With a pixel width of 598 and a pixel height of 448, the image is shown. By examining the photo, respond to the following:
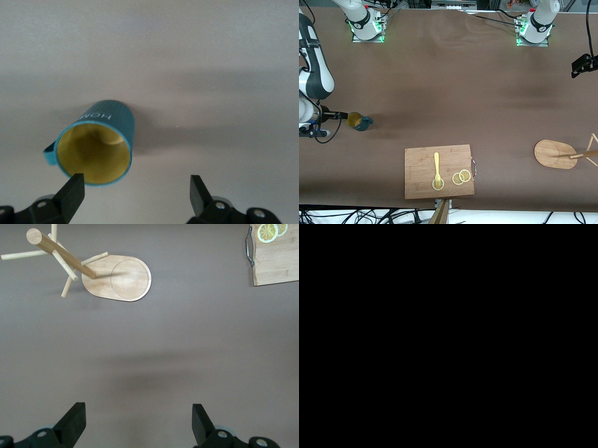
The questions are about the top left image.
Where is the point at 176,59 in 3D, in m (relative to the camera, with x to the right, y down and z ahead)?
(0.035, -0.073, 0.249)

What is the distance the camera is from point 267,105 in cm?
27.0

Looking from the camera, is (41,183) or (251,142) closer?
(251,142)

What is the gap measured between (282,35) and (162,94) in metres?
0.178

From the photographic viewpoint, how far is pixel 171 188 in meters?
0.321

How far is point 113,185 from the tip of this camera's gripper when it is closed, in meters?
0.179

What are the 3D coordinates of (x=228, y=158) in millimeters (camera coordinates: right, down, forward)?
(130, 76, 300)

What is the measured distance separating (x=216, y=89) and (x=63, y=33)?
8.84 inches

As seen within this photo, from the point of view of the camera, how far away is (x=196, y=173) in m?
0.311

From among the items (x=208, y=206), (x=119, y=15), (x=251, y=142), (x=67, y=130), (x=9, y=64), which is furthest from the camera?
(x=251, y=142)

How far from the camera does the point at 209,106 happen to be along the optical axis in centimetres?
27.1

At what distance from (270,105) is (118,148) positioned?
0.786 ft

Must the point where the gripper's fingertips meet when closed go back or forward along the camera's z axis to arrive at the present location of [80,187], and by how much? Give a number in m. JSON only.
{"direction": "back", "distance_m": 0.021}

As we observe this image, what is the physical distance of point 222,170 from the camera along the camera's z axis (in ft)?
1.014

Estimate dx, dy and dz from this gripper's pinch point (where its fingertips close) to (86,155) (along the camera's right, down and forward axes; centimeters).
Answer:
(-7.7, -0.1, 8.2)

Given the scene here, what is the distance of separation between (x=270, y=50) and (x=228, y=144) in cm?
14.9

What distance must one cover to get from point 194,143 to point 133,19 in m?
0.203

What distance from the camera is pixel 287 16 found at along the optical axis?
23.0cm

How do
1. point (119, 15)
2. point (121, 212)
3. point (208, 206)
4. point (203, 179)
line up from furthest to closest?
point (121, 212) > point (203, 179) > point (119, 15) > point (208, 206)

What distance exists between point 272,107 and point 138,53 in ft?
0.707

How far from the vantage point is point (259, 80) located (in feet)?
0.845

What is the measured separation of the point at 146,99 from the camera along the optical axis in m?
0.267

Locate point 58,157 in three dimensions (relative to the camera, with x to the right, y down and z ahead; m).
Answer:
(-0.101, 0.049, 0.197)

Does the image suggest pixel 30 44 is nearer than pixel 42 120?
Yes

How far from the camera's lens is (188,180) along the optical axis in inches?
12.43

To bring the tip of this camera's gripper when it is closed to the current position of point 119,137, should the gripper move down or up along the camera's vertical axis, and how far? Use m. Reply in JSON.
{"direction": "up", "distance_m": 0.021}

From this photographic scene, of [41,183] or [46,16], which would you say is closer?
[46,16]
